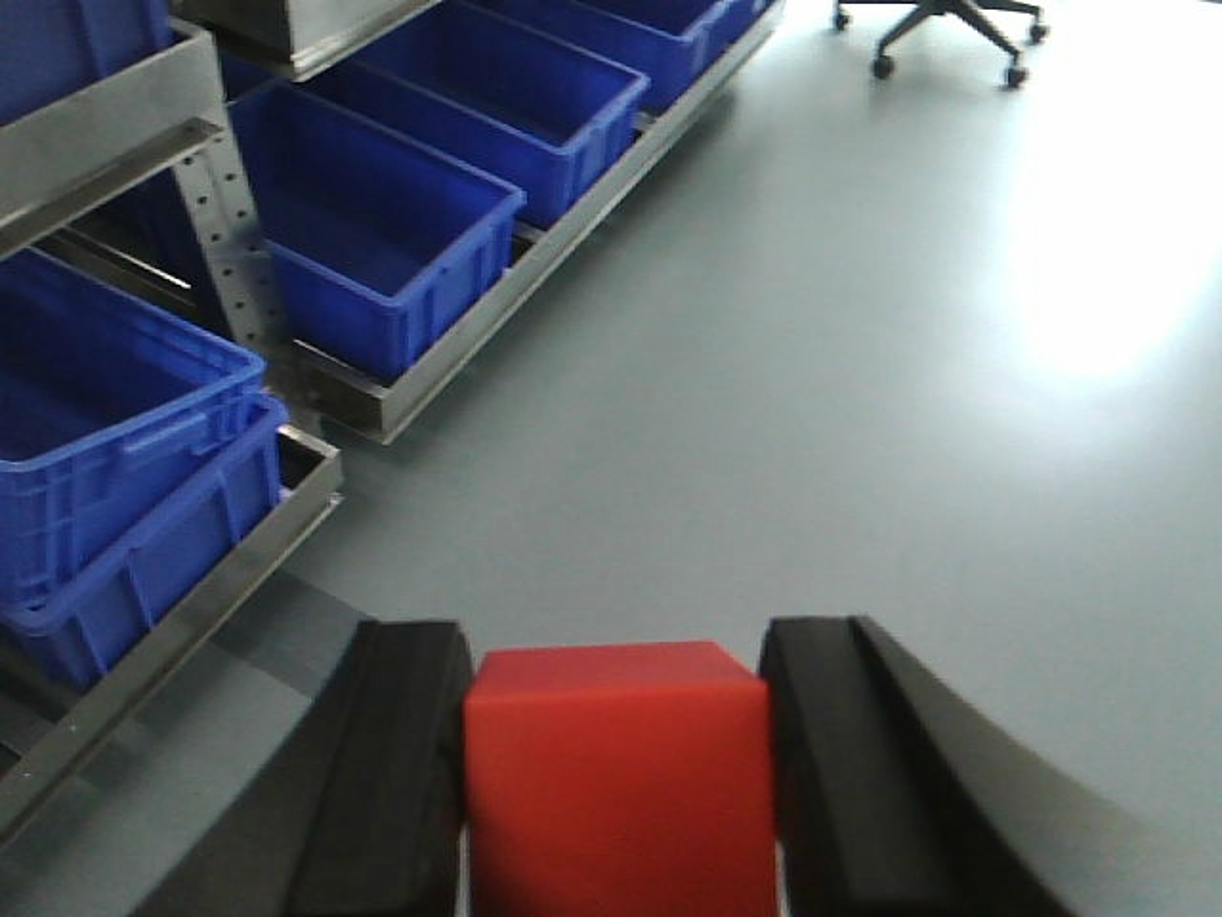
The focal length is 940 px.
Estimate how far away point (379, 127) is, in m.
1.494
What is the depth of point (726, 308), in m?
1.851
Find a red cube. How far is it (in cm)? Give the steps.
Position in the image: (621, 759)
Edges: (468, 786), (770, 778)
Span in the image = sqrt((770 - 468)**2 + (786 - 778)**2) = 302 px
Actual span ~ 3.3 cm
Depth = focal length * actual span / span in the image = 940 * 3.3 / 302 = 10.3 cm
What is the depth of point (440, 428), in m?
1.596
